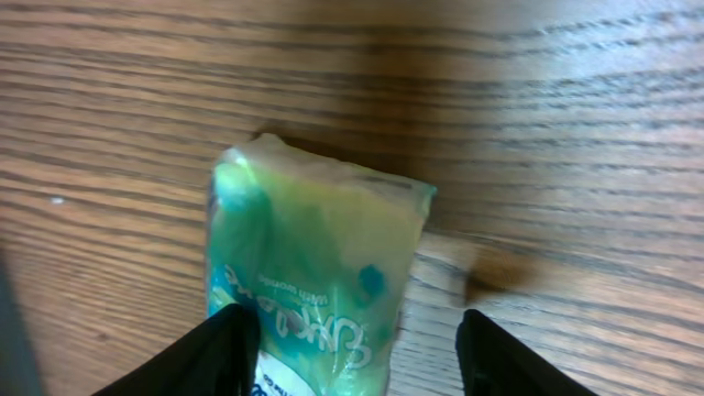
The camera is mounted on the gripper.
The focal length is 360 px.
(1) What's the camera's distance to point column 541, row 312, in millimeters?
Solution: Around 98 mm.
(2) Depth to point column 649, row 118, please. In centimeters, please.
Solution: About 7.8 cm from the camera.
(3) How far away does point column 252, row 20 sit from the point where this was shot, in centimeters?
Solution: Looks like 9.4 cm.
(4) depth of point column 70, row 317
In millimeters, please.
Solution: I'd estimate 156 mm.
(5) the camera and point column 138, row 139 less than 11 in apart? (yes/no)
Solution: yes
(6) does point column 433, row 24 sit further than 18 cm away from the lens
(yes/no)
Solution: no
